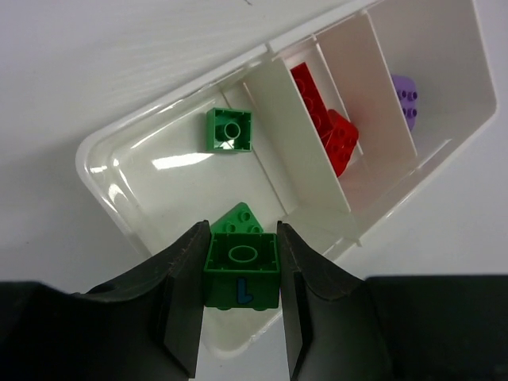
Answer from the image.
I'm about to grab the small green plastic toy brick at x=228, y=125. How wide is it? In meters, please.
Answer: 0.034 meters
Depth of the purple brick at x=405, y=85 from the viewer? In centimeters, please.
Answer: 29.2 centimeters
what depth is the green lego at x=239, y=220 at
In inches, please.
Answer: 10.3 inches
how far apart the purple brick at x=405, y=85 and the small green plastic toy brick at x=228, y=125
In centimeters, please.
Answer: 17.7 centimeters
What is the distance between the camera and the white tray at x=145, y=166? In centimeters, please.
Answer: 23.2 centimeters
